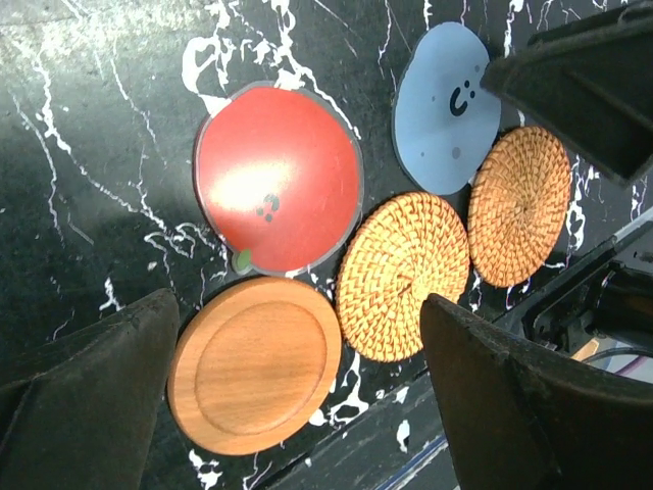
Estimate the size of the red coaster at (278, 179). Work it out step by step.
Physical size ≈ 7.7 cm
Edge pixels: (219, 235), (338, 121)
Size in the image = √((338 - 219)² + (235 - 121)²) = 165 px
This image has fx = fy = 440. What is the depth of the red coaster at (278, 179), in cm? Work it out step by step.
Depth = focal length × physical size / size in the image = 440 × 7.7 / 165 = 20.5 cm
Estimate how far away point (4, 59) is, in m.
0.139
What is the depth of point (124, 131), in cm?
16.2
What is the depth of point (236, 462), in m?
0.225
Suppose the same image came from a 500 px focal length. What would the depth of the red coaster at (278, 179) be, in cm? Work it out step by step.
Depth = focal length × physical size / size in the image = 500 × 7.7 / 165 = 23.3 cm
